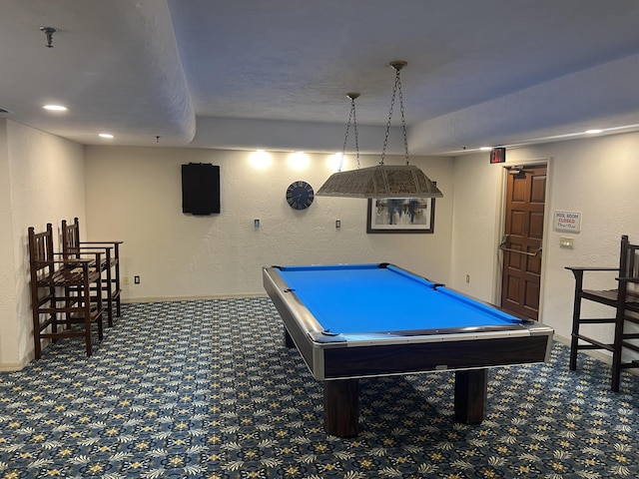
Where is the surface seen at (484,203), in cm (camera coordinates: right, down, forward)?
(228, -50, 633)

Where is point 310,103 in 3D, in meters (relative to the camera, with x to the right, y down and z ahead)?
(-0.09, -1.33, 4.49)

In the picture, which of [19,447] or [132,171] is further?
[132,171]

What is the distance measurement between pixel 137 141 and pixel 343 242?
3219 mm

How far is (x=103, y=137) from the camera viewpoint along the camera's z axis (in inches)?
195

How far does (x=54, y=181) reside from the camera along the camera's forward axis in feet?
16.1

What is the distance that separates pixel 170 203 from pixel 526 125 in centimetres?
459

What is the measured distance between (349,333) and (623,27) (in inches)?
83.8

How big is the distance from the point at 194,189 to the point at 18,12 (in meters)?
5.01

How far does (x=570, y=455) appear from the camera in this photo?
2756 mm

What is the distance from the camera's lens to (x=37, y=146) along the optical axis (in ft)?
14.5

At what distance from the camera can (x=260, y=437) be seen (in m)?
2.91

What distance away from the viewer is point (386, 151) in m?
6.42

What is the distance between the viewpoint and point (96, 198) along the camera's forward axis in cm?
616

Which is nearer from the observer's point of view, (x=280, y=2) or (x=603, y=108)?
(x=280, y=2)

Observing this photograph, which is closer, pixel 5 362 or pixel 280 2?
pixel 280 2

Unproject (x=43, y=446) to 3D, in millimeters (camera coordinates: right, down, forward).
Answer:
(-1670, 1253, 2781)

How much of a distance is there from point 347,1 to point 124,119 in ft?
7.38

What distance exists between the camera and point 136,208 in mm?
6293

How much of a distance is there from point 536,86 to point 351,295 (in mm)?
2228

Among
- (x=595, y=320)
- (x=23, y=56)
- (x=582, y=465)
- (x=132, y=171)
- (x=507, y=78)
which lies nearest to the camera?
(x=23, y=56)

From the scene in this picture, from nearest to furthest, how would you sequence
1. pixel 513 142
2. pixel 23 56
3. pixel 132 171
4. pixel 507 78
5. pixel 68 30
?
pixel 68 30 → pixel 23 56 → pixel 507 78 → pixel 513 142 → pixel 132 171

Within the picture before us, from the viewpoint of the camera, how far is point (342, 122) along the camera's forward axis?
5.79 metres
